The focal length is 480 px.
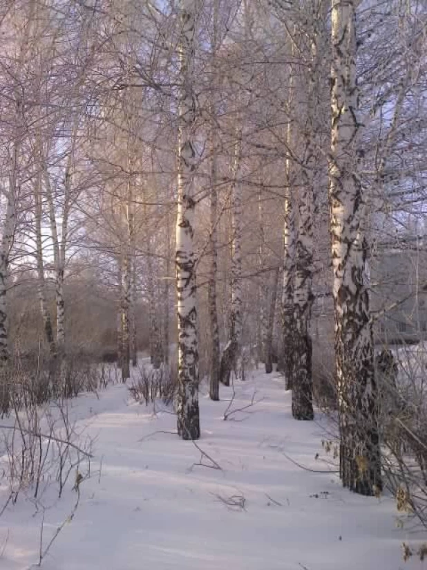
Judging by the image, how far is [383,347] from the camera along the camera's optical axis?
3.72m

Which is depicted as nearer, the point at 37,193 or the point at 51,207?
the point at 37,193

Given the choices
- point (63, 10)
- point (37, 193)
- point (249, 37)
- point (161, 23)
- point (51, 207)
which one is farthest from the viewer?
point (51, 207)

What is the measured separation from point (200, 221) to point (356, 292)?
11608 mm

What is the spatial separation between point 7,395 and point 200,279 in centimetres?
1096

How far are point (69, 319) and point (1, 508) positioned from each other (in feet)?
58.6

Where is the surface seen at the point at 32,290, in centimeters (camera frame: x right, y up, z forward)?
(-591, -17, 1573)

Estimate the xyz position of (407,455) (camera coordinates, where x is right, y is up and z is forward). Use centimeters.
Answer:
(134, -118, 334)

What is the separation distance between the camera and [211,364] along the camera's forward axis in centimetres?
866

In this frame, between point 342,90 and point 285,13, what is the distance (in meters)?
1.64

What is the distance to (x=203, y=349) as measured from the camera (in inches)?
538

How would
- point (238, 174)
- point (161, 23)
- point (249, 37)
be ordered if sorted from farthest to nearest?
point (238, 174) → point (249, 37) → point (161, 23)

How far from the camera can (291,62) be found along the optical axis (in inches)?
192

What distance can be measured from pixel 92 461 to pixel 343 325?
2548mm

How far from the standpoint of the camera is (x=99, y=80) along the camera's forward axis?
15.1 ft

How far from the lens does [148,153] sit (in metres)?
6.11

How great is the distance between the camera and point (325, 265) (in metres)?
7.12

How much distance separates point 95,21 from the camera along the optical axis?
152 inches

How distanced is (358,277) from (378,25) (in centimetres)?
233

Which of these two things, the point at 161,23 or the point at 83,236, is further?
the point at 83,236

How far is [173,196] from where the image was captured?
704 cm

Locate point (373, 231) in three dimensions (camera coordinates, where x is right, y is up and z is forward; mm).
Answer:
(1155, 387, 3486)

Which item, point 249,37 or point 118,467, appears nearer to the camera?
point 118,467
